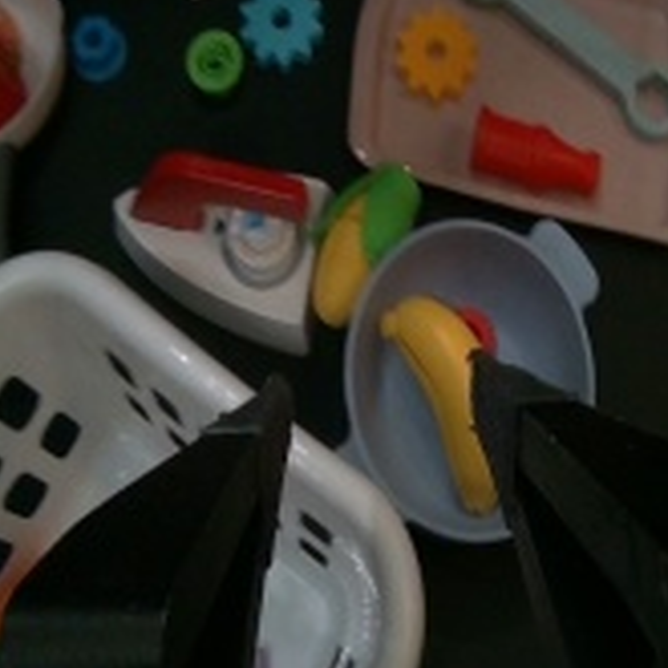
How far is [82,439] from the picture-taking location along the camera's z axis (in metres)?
0.34

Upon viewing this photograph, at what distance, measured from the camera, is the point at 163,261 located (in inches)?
14.03

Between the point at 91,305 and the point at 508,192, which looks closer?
the point at 91,305

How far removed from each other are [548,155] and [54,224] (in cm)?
30.3

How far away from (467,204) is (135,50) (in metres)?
0.23

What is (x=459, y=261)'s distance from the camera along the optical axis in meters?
0.34

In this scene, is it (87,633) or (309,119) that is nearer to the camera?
(87,633)

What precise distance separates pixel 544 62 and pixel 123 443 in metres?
0.32

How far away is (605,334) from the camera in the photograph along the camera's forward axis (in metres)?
0.37

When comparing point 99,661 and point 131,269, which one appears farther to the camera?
point 131,269

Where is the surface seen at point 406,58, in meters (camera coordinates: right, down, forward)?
(0.049, -0.137, 0.414)

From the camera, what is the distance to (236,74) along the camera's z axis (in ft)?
1.35

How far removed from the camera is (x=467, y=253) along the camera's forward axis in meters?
0.34

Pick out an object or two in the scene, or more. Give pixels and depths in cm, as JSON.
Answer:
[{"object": "white basket", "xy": [18, 463], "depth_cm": 31.0}]

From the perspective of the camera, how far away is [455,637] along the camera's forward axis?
335 millimetres

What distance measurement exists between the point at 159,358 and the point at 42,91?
0.23 meters

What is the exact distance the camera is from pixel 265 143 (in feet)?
1.34

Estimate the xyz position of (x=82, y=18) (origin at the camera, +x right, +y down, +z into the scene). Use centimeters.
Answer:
(-17.0, -16.1, 43.1)
